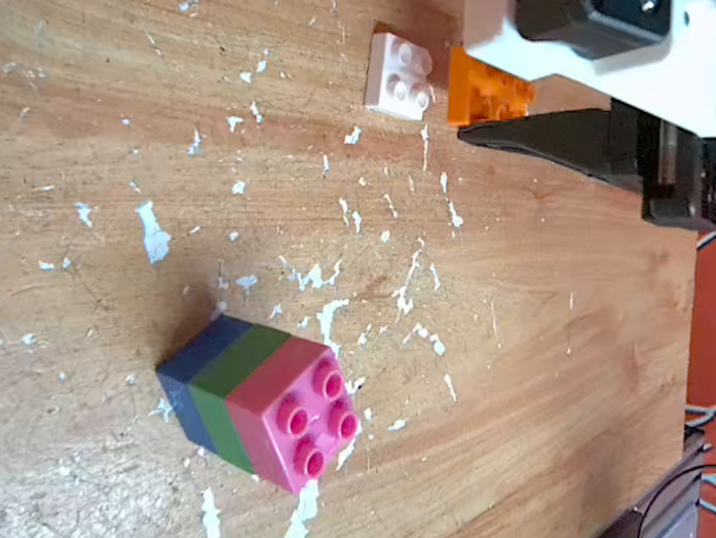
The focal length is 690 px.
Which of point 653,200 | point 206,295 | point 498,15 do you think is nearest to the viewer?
point 498,15

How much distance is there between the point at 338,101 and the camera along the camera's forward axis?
0.29 metres

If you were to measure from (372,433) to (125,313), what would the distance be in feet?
0.48

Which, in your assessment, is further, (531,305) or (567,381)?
(567,381)

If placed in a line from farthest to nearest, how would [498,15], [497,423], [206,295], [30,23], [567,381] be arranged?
[567,381]
[497,423]
[206,295]
[30,23]
[498,15]

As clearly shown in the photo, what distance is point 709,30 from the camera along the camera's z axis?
0.18 meters

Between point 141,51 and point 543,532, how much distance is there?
40.9 cm

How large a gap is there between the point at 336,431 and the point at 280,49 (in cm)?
13.7

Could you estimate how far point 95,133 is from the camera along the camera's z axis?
0.722 feet

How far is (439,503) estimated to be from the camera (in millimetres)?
389

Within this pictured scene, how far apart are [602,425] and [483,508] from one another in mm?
177

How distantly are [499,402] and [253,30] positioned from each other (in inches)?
10.44

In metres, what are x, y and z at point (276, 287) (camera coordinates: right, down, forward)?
(-0.031, 0.006, 0.283)

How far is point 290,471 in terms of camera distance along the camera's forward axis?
22.1cm

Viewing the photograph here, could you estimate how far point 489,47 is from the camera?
0.18 m

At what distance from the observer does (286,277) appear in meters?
0.29

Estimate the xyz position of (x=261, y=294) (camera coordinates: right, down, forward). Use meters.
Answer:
(-0.037, 0.008, 0.278)

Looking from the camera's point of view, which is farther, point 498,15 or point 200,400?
point 200,400

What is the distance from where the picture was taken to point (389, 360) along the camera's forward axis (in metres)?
0.34

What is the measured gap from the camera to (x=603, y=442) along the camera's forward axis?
0.56m

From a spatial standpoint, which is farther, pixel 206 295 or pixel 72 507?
pixel 206 295

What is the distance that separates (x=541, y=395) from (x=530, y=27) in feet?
1.11

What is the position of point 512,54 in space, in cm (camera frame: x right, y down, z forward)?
(4.3, -5.6, 18.5)
